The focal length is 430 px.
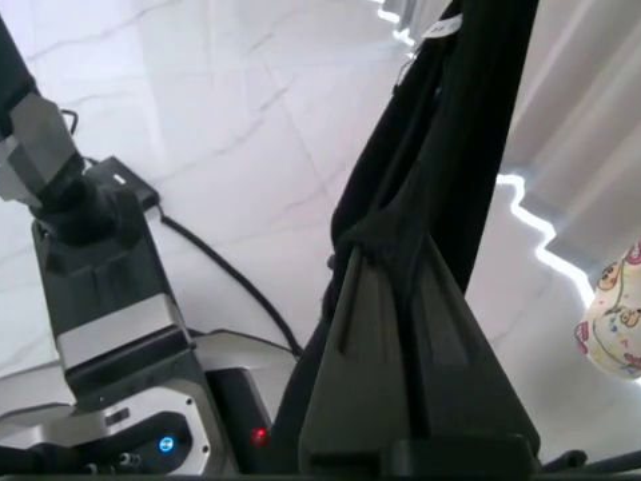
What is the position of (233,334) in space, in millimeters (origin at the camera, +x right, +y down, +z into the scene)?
(-173, 186, 882)

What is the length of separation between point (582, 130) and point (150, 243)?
1216mm

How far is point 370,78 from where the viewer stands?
5.799 ft

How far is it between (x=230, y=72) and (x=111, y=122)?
479 mm

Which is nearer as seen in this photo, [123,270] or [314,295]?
[123,270]

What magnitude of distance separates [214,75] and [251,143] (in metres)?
0.374

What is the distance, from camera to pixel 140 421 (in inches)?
21.06

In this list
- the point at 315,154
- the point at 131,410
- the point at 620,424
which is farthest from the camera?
the point at 315,154

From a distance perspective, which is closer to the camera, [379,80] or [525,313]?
[525,313]

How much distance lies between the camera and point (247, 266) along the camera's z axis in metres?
1.226

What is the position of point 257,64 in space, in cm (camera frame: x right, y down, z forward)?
(-24.9, -69.9, 173.5)

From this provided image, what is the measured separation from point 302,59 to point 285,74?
0.418ft

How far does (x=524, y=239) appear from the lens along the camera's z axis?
137.5 centimetres

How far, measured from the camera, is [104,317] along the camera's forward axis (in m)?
0.593

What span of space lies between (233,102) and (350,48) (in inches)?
23.88

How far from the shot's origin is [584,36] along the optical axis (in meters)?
1.144

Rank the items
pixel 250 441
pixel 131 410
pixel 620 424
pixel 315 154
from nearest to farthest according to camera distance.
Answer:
1. pixel 131 410
2. pixel 250 441
3. pixel 620 424
4. pixel 315 154

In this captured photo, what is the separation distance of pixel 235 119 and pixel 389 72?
68.2cm

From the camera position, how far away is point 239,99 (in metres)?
1.617

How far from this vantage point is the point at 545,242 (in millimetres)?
1373

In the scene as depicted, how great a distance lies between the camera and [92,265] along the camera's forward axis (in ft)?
2.077

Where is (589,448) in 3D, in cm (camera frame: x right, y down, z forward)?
(67.4, 52.1, 103.0)

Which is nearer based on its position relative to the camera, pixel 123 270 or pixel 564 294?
pixel 123 270
